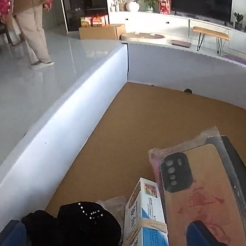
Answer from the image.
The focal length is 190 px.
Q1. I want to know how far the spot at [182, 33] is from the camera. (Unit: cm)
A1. approx. 251.1 centimetres

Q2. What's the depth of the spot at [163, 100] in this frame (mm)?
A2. approx. 352 millimetres

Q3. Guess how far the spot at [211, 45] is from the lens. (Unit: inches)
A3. approx. 94.4 inches

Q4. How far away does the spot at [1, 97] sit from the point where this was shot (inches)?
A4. approx. 66.9 inches

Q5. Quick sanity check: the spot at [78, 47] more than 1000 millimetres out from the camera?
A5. yep

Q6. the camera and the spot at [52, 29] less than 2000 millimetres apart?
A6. nope

